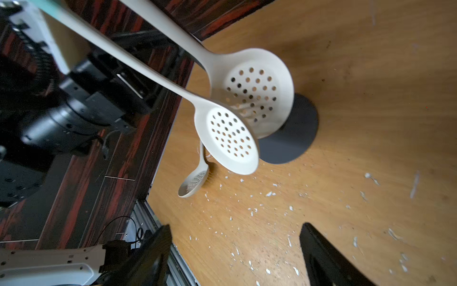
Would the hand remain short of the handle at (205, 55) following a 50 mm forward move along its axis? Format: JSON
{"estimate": true}
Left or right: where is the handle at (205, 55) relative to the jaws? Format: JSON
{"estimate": "left"}
